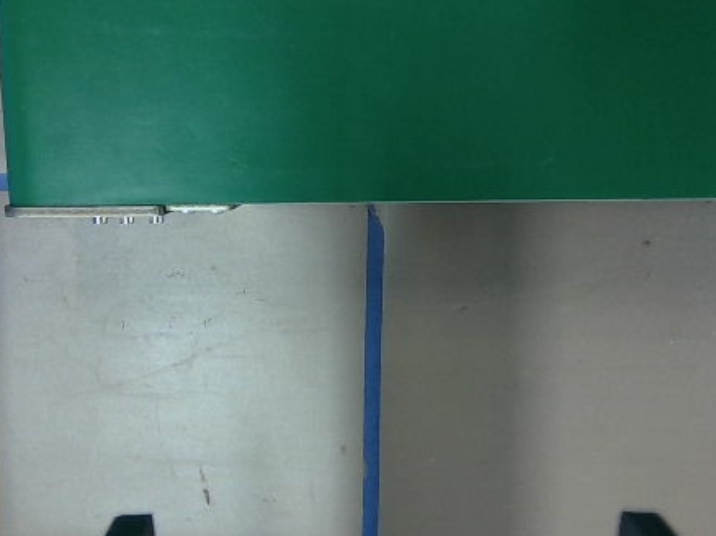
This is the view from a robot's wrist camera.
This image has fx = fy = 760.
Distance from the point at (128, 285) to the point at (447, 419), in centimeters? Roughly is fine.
roughly 21 cm
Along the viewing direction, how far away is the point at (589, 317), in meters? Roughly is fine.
roughly 0.46 m
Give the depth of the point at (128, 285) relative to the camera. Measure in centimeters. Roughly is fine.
roughly 45 cm
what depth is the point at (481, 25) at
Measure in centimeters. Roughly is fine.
roughly 37 cm
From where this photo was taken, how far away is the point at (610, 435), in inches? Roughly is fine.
roughly 19 in
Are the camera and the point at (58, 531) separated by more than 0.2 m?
yes
